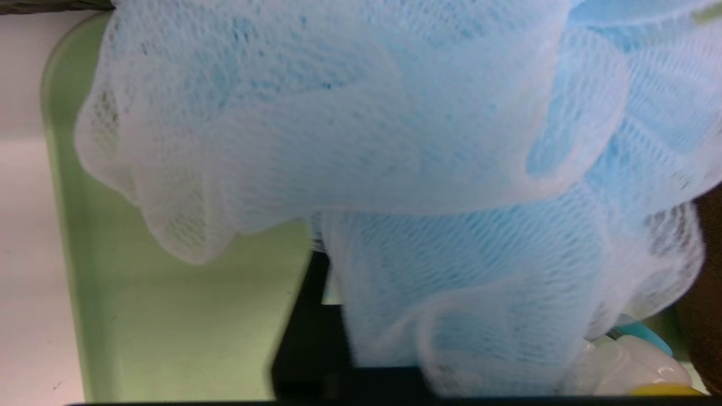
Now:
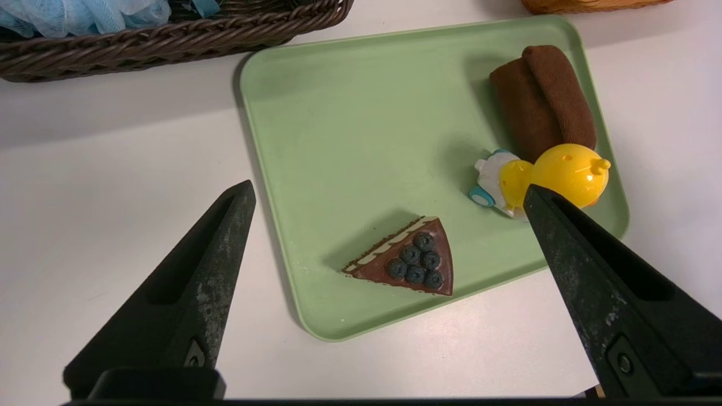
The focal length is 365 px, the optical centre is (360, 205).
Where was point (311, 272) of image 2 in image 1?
out of view
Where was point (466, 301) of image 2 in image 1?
out of view
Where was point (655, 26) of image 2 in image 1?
out of view
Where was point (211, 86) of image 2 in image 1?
[18, 82]
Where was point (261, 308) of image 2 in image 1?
out of view
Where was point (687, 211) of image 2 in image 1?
out of view
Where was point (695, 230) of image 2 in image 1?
out of view
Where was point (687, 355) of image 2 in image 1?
on the gripper
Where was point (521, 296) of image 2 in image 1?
out of view
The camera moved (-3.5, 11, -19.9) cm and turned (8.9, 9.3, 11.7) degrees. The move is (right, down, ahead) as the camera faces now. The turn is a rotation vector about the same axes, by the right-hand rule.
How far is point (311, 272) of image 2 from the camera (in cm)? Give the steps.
Same point in image 1: out of view, so can't triangulate
Depth ≈ 32.7 cm
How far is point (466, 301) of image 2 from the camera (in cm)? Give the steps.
Same point in image 1: out of view, so can't triangulate
Depth ≈ 36.3 cm
